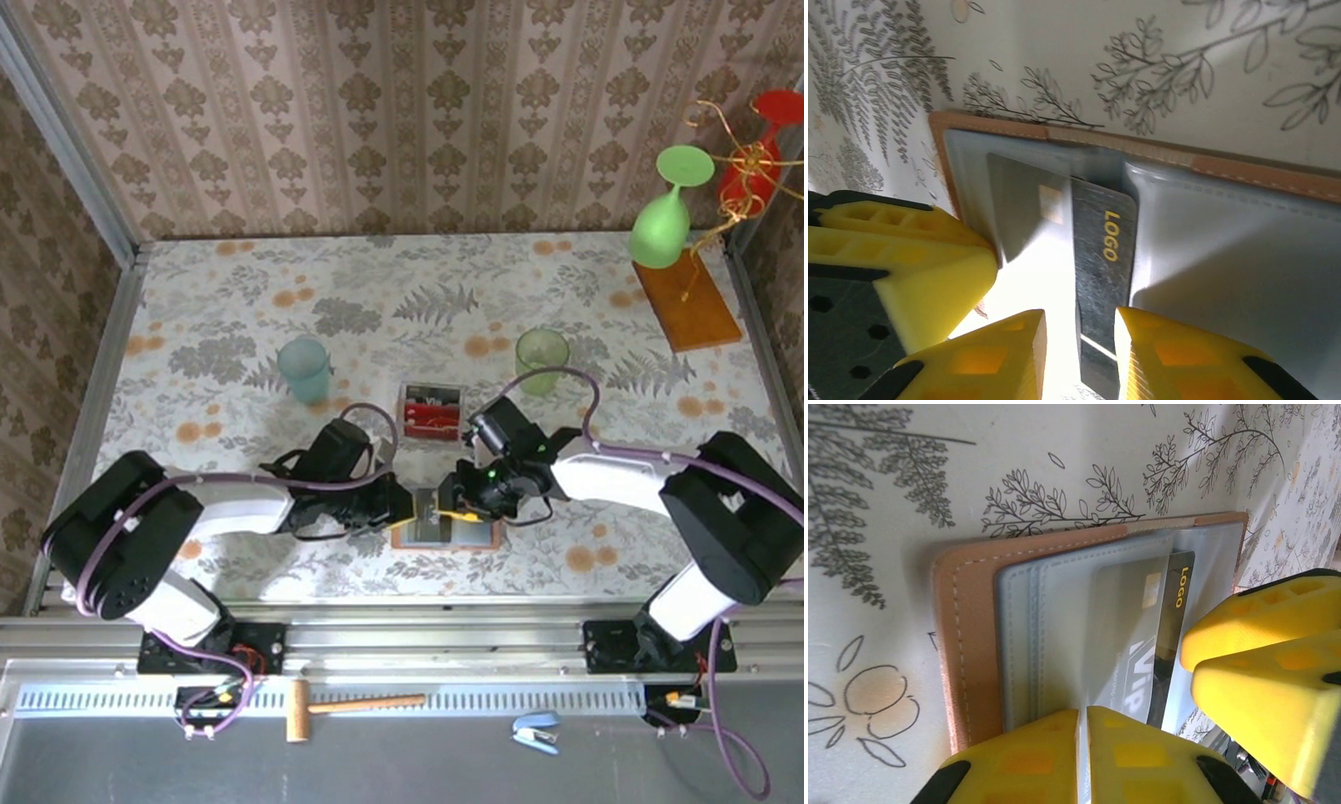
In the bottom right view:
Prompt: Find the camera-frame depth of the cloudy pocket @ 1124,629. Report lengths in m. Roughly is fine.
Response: 0.10 m from the camera.

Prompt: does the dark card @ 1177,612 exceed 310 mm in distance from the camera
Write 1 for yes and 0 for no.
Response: 0

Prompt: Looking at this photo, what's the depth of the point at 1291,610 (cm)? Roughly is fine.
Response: It's 12 cm away.

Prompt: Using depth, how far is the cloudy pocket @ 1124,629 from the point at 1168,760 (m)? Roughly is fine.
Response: It's about 0.04 m.

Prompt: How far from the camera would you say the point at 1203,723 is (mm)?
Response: Close to 233 mm.

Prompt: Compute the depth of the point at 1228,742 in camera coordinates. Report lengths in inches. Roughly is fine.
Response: About 12 in from the camera.

